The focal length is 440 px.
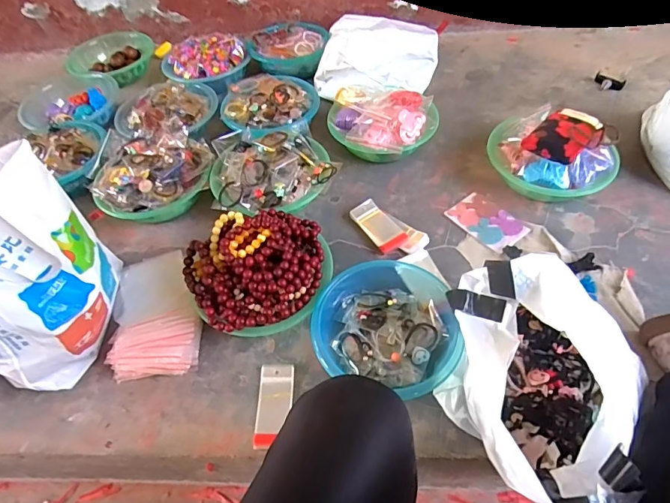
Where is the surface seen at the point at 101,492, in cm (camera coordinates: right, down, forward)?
(-42.4, 43.7, 80.3)

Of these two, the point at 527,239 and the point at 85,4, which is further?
the point at 85,4

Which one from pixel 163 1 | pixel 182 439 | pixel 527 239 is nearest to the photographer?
pixel 182 439

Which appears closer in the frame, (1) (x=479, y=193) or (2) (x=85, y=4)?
(1) (x=479, y=193)

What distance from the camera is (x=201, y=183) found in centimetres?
90.0

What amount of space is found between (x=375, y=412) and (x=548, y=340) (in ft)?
1.149

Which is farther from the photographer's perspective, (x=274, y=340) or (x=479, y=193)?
(x=479, y=193)

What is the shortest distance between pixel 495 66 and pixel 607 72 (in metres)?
0.285

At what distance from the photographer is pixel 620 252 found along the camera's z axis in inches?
32.29

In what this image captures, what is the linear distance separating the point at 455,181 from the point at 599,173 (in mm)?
265

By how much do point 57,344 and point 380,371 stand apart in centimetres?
48.6

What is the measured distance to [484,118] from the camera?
1090 mm

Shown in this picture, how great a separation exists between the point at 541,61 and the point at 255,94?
78.5cm

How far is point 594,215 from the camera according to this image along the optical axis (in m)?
0.880

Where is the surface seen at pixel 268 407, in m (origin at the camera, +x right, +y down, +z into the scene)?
(-0.101, 0.238, 0.676)

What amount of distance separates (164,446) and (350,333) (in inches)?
12.97

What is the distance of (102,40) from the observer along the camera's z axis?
4.242 feet

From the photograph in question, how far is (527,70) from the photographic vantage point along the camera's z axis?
119.2 cm

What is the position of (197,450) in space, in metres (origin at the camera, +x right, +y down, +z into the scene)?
(-0.203, 0.295, 0.654)

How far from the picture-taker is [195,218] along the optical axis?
0.940 meters

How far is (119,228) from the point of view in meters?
0.933

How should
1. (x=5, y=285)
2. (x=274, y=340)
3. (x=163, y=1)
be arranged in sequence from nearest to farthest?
1. (x=5, y=285)
2. (x=274, y=340)
3. (x=163, y=1)

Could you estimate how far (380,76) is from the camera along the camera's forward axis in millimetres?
1132
